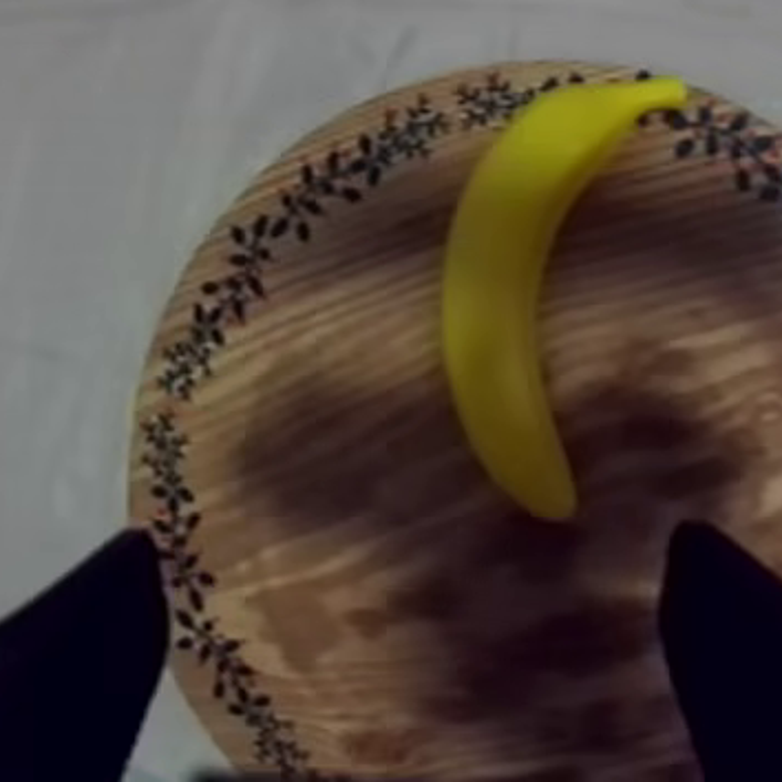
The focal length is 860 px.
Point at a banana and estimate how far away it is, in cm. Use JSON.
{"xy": [564, 133], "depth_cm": 25.9}
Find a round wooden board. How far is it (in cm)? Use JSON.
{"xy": [414, 628], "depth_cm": 29.7}
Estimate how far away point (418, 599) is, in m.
0.297
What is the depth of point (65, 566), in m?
0.334
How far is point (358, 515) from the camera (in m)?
0.303
